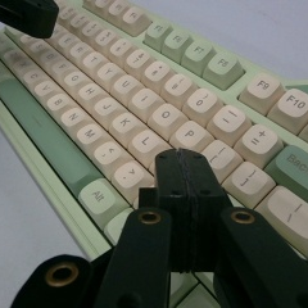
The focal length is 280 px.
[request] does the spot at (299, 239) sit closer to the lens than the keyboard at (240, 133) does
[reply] Yes.
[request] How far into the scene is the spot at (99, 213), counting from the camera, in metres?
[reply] About 0.132 metres.
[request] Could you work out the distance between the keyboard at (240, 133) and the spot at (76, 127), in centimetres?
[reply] About 9.2 centimetres.
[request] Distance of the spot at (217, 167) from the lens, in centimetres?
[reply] About 13.4 centimetres.
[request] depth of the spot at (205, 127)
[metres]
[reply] About 0.152 metres.
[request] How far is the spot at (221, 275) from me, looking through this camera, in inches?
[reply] About 2.7 inches.
